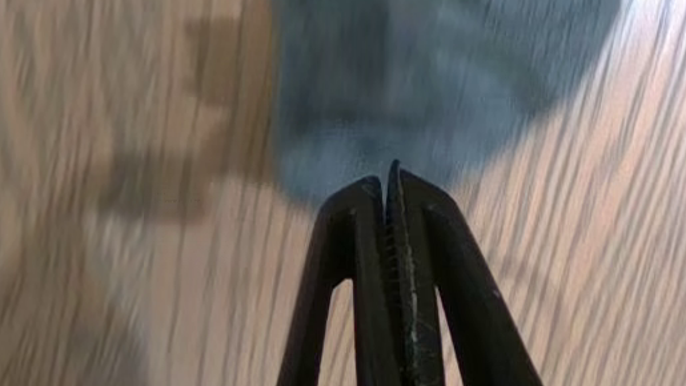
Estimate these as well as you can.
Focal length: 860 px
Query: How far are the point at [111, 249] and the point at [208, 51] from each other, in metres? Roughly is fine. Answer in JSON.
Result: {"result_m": 0.09}
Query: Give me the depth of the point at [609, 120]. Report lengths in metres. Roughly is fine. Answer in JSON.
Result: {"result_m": 0.31}
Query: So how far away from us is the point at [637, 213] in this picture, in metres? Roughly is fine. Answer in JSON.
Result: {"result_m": 0.32}
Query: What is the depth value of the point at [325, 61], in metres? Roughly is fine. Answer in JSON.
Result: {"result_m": 0.30}
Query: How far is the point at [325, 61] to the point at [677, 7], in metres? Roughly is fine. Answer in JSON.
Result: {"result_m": 0.12}
